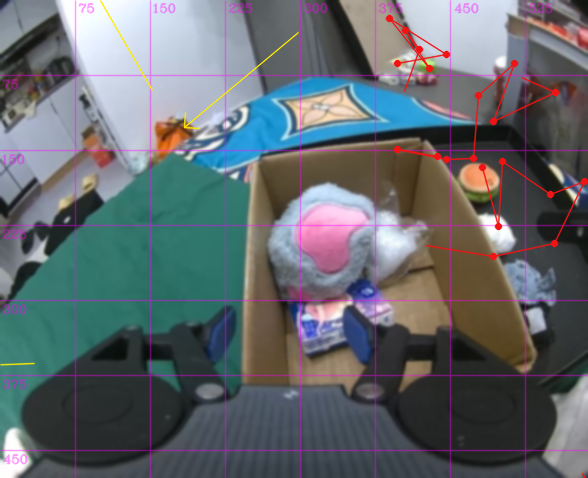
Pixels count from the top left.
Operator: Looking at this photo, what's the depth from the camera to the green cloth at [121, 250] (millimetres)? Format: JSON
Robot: {"estimate_mm": 340}
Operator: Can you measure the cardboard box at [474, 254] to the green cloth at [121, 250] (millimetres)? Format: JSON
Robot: {"estimate_mm": 409}
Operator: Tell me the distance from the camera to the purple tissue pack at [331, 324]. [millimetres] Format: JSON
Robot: {"estimate_mm": 184}
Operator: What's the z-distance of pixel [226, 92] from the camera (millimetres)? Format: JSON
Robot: {"estimate_mm": 1354}
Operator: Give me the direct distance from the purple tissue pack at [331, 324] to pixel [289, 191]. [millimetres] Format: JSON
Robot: {"estimate_mm": 120}
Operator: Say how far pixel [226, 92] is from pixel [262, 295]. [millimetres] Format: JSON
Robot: {"estimate_mm": 1526}
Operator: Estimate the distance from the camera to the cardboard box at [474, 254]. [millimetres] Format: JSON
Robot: {"estimate_mm": 151}
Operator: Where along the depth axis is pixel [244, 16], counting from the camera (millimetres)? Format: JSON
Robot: {"estimate_mm": 1120}
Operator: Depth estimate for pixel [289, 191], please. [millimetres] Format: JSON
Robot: {"estimate_mm": 239}
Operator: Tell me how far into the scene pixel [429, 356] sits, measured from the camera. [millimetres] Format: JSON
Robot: {"estimate_mm": 86}
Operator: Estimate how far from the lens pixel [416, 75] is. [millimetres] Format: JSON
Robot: {"estimate_mm": 562}
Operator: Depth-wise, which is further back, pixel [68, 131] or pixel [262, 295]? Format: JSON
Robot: {"estimate": "pixel [68, 131]"}
